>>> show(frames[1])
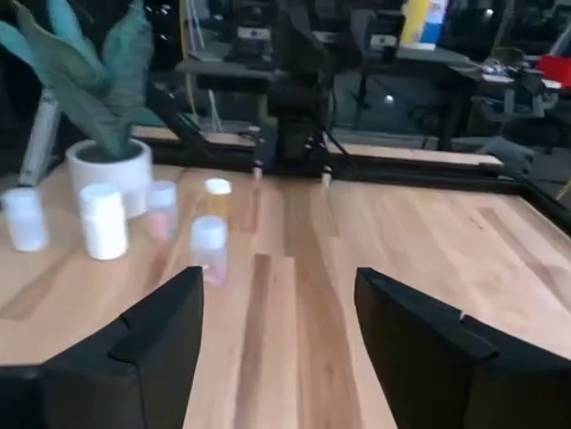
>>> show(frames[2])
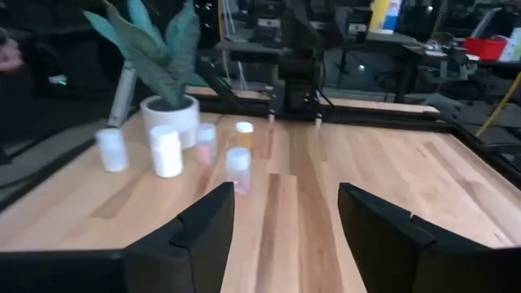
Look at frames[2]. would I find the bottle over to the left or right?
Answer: left
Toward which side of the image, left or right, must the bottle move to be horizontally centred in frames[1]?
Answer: right
